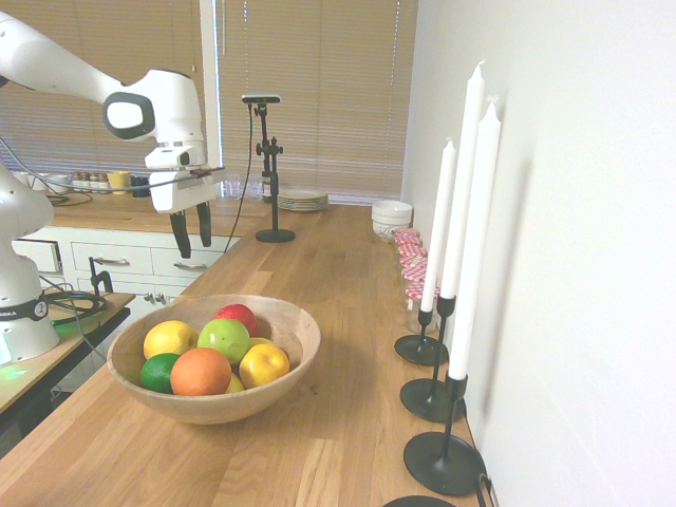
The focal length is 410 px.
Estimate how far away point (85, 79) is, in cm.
84.7
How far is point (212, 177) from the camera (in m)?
0.91
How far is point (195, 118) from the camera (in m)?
0.78
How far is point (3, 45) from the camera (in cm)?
74.6
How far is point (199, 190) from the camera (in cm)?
84.5
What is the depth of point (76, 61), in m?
0.82
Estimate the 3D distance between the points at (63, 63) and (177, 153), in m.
0.31
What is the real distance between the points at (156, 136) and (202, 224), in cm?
20.0
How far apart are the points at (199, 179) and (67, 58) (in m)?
0.34
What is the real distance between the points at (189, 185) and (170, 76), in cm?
19.6
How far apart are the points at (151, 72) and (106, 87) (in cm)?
18.2
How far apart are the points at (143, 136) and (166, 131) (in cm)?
5.2
